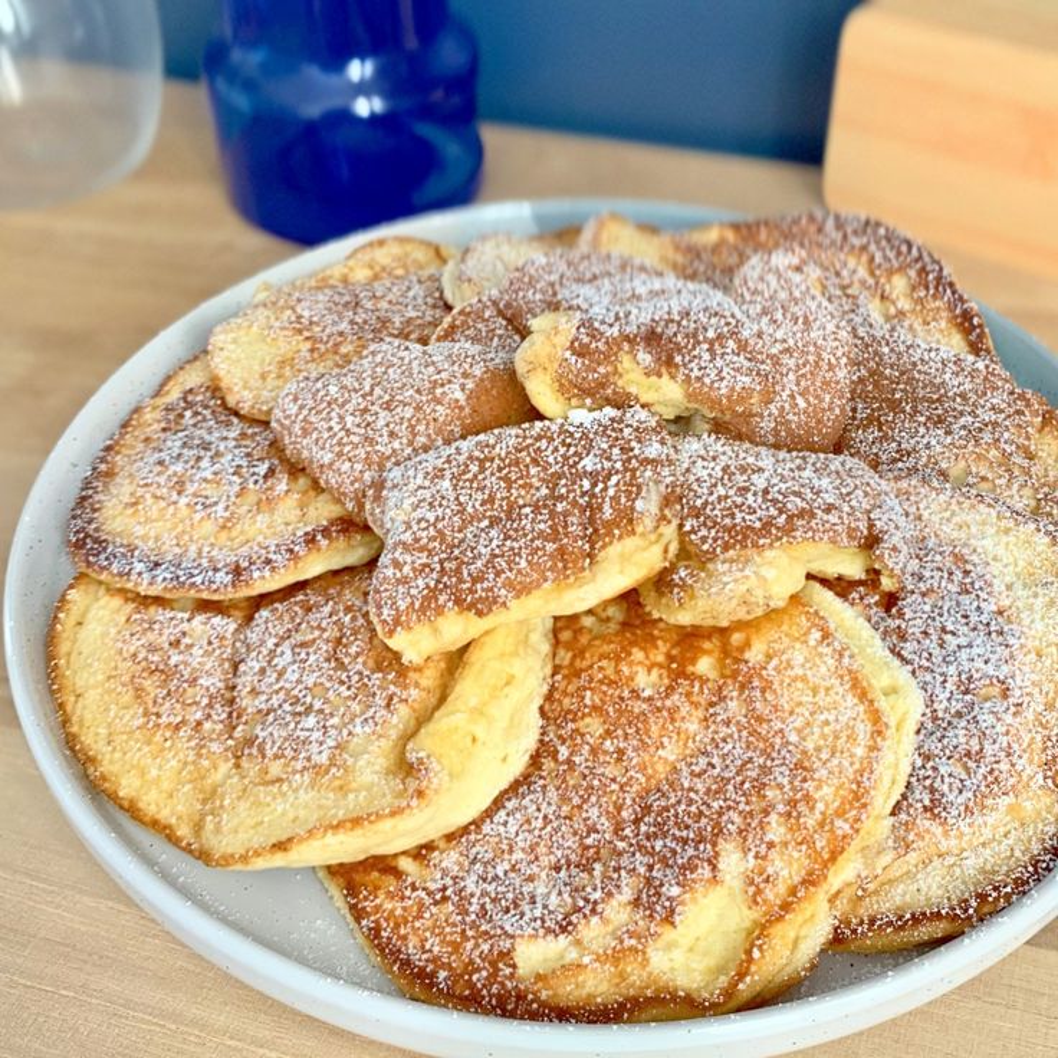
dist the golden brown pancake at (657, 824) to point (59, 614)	14 cm
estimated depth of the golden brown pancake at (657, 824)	35 cm
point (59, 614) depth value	40 cm
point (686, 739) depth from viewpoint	36 cm
